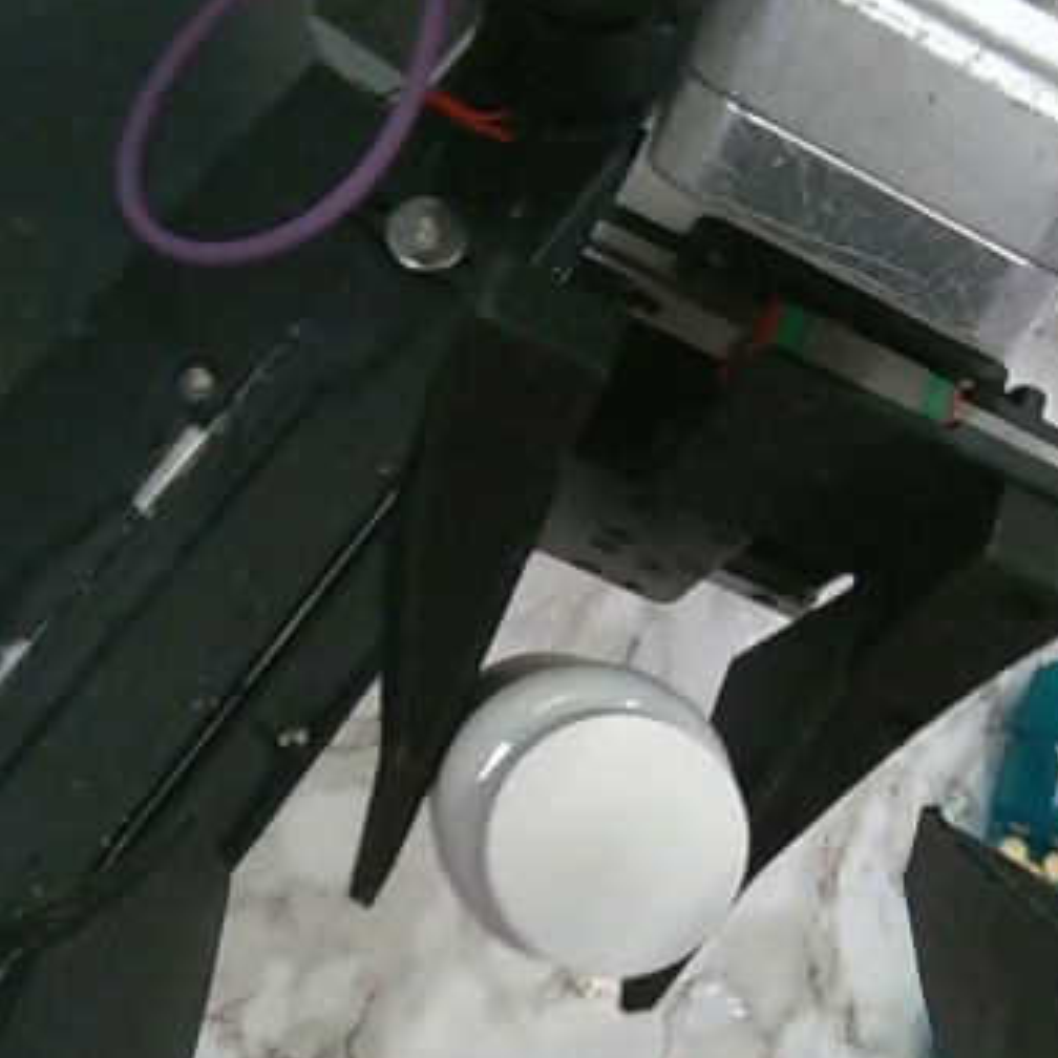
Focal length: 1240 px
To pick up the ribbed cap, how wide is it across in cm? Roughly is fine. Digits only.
5

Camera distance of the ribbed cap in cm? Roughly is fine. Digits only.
18

